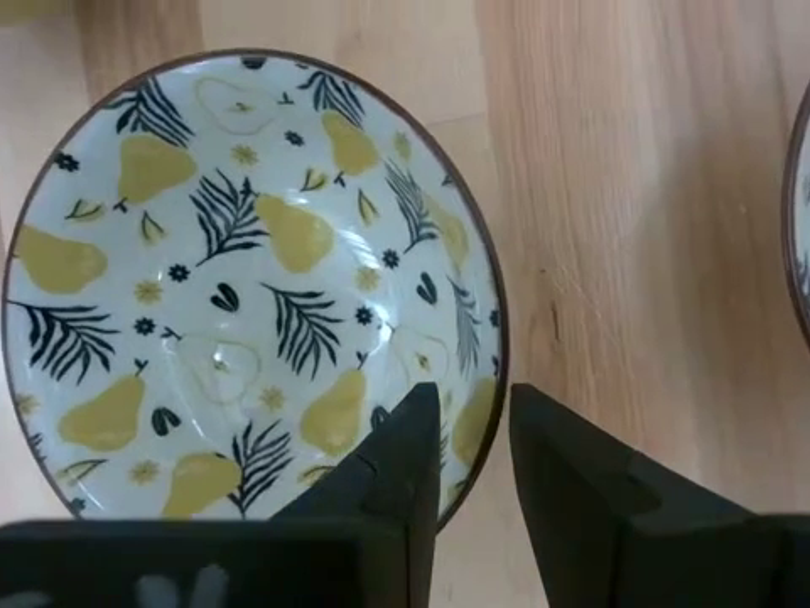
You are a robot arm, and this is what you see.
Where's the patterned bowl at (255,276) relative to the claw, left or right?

Hmm, left.

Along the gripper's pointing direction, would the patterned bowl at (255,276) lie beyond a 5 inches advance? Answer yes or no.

No

